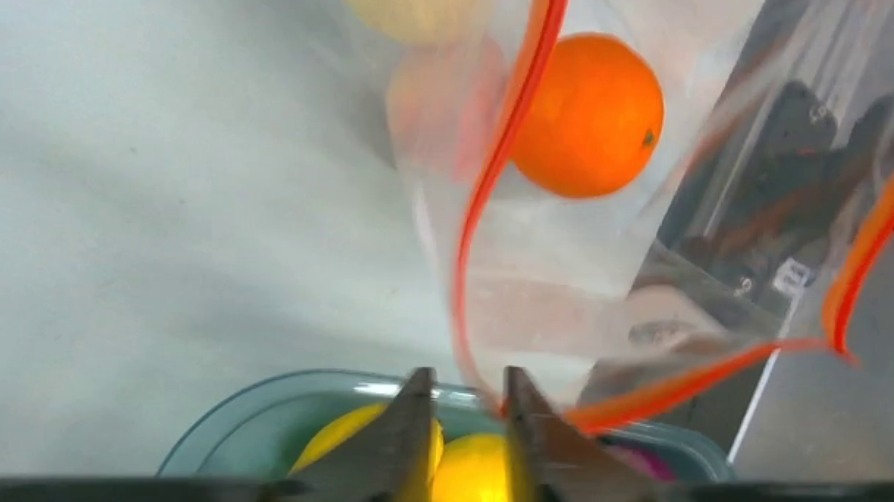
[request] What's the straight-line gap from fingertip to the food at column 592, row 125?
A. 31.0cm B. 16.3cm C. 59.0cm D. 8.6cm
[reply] B. 16.3cm
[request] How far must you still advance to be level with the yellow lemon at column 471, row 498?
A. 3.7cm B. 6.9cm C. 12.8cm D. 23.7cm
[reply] A. 3.7cm
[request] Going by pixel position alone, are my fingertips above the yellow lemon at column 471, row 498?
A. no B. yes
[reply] B. yes
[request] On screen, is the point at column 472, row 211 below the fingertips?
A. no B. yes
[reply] A. no
